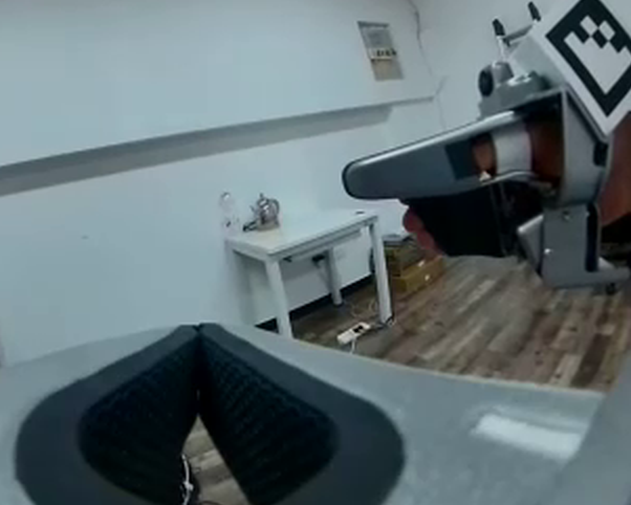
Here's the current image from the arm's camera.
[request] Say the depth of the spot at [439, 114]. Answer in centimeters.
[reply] Roughly 320.8 centimeters.
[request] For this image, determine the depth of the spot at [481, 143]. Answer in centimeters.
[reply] 18.2 centimeters, roughly.
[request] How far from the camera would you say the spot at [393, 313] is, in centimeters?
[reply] Approximately 235.9 centimeters.
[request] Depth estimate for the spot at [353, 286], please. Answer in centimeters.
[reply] 277.6 centimeters from the camera.
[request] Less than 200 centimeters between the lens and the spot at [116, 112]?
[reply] yes
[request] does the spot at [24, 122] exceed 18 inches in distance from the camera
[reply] yes
